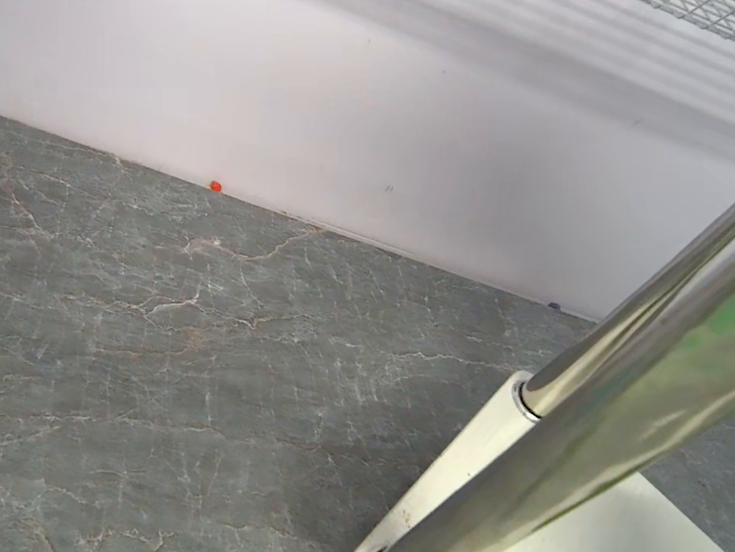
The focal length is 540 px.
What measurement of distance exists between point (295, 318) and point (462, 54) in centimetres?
22.6

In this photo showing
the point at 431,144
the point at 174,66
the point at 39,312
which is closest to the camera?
the point at 39,312

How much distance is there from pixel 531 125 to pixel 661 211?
147 millimetres

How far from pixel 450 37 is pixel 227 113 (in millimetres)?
184

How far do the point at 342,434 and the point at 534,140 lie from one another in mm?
279

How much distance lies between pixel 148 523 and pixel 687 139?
484mm

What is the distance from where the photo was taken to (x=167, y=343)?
13.99 inches

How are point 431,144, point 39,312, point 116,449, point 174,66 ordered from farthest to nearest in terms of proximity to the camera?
point 431,144
point 174,66
point 39,312
point 116,449

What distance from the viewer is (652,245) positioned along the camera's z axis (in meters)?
0.552

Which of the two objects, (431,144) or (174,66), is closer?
(174,66)

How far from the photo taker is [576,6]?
425mm

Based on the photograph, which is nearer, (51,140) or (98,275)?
(98,275)

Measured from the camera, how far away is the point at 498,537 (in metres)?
0.191

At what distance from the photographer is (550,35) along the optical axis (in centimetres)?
43.6

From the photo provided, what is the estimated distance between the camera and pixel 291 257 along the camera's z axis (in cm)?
46.1

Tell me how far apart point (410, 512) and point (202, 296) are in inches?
8.29

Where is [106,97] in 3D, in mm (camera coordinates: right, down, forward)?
(-225, -144, 440)

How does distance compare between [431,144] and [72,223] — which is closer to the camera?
[72,223]

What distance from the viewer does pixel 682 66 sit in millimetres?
455

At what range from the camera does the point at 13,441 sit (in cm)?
27.1

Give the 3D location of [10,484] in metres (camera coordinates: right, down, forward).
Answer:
(-0.193, 0.106, 0.258)

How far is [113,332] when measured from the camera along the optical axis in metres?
0.343

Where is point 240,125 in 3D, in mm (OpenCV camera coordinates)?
(-113, -121, 461)
